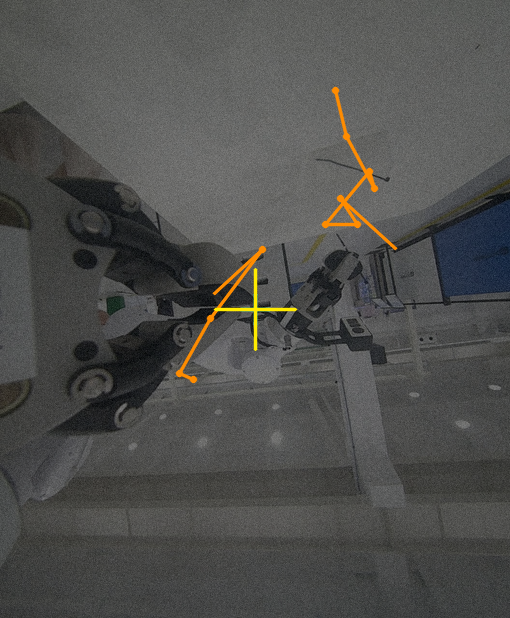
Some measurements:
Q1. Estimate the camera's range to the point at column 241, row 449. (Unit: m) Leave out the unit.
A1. 3.37

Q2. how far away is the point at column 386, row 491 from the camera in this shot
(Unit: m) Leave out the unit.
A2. 2.20

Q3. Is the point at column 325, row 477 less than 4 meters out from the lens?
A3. Yes

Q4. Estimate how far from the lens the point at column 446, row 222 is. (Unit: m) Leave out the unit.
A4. 2.15

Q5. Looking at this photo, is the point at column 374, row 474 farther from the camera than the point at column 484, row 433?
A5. No

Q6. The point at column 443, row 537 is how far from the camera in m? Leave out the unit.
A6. 2.03

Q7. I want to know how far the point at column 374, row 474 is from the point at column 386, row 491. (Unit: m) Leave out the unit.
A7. 0.21

